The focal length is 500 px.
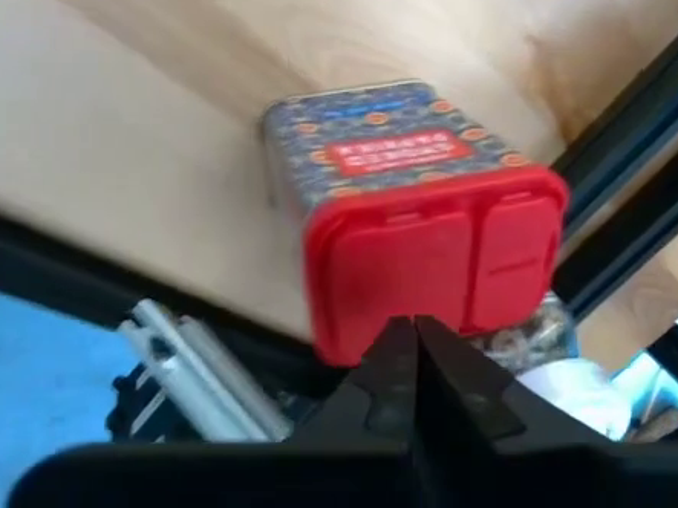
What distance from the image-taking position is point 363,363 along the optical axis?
79 mm

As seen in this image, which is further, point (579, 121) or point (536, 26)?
point (579, 121)

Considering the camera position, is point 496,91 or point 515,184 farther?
point 496,91

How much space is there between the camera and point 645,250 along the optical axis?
231 millimetres

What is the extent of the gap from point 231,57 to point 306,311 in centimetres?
11.2

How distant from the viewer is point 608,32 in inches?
7.12

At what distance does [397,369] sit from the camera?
7.7 cm

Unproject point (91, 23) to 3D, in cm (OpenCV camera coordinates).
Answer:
(-6.9, -6.5, 14.3)

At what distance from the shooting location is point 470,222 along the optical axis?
0.111 meters

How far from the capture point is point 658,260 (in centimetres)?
26.6

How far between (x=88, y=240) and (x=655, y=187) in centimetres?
24.1

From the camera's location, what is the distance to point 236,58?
0.157 metres

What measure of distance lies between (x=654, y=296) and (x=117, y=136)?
0.293 metres

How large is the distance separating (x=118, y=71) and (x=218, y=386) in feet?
0.371

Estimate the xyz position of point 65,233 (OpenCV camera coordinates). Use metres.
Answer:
(-0.094, -0.007, 0.178)

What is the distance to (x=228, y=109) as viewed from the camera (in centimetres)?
16.5

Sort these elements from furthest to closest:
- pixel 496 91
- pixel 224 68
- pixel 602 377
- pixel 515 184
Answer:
pixel 496 91 > pixel 224 68 > pixel 602 377 > pixel 515 184

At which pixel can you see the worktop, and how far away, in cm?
(114, 130), 16.1 cm
